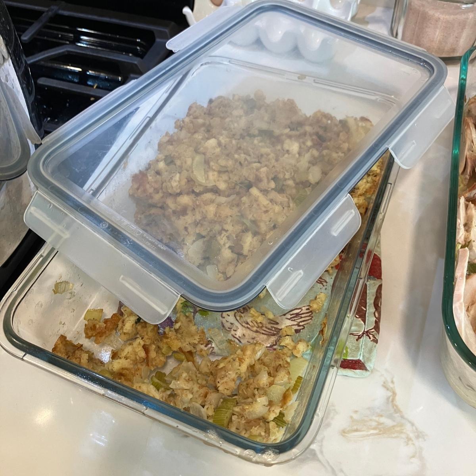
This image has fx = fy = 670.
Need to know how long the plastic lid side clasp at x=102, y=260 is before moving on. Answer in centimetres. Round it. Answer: 11 centimeters
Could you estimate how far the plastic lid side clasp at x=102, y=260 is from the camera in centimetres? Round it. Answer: 42 centimeters
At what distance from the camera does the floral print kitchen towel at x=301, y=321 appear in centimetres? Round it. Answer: 49 centimeters
